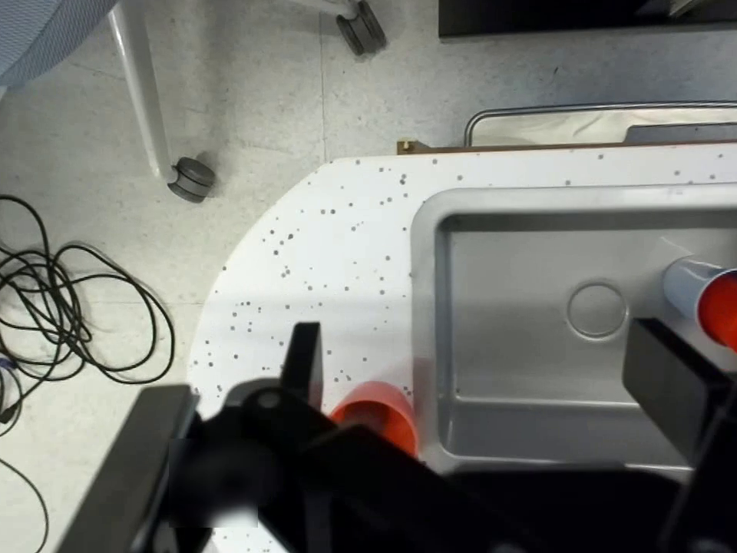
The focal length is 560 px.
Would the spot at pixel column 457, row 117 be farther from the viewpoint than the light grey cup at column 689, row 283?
Yes

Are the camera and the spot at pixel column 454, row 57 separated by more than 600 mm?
Yes

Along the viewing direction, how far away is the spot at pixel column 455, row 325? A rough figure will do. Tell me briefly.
418 mm.

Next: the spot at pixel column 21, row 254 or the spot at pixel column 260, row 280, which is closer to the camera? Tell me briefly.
The spot at pixel column 260, row 280 is in front.

